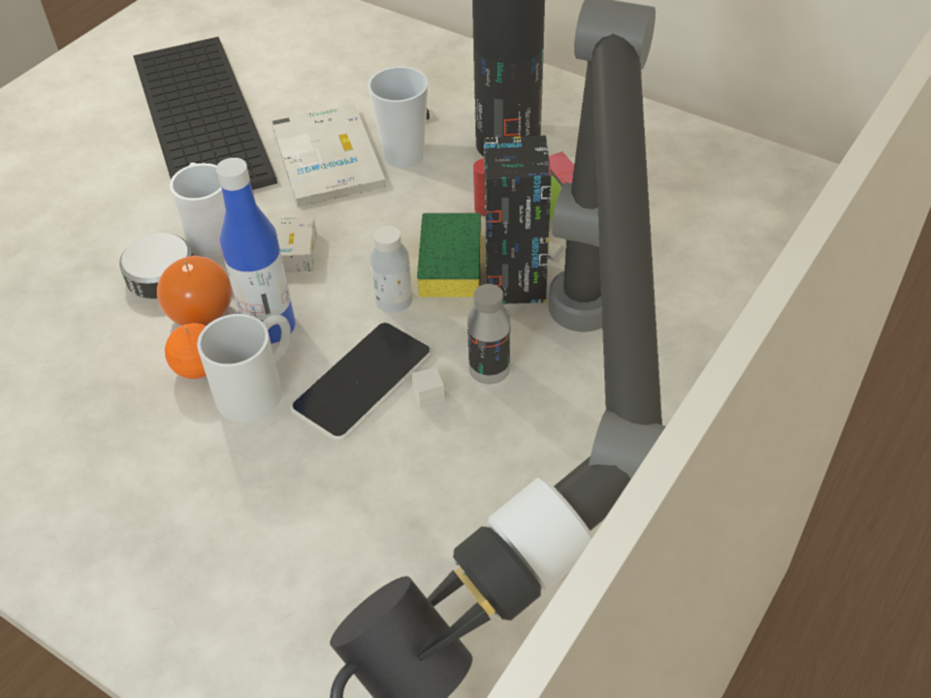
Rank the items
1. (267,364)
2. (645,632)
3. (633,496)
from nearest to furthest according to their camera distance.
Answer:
(633,496)
(645,632)
(267,364)

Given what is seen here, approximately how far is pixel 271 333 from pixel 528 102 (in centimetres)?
44.4

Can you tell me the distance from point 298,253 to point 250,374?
230 millimetres

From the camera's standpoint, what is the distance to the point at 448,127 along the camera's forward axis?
1472 mm

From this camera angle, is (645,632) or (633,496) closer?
(633,496)

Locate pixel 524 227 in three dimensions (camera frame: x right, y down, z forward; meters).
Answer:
(0.063, -0.132, 1.157)

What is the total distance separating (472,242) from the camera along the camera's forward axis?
4.149 feet

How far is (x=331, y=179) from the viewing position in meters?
1.38

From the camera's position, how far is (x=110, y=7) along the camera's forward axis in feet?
11.43

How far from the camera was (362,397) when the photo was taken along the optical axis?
114.9 centimetres

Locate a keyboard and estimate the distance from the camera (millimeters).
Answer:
(201, 110), 1486 millimeters

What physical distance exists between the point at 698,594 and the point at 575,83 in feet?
2.84

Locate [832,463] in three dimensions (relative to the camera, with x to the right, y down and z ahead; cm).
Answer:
(76.4, 23.9, 222.4)

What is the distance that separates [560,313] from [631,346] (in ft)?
1.11

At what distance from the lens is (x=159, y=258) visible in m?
1.26

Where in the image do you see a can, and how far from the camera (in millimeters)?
(150,261), 1260 millimeters

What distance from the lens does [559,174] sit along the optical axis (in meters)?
1.36

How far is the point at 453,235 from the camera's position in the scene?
4.181ft

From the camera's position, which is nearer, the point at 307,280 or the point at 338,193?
the point at 307,280
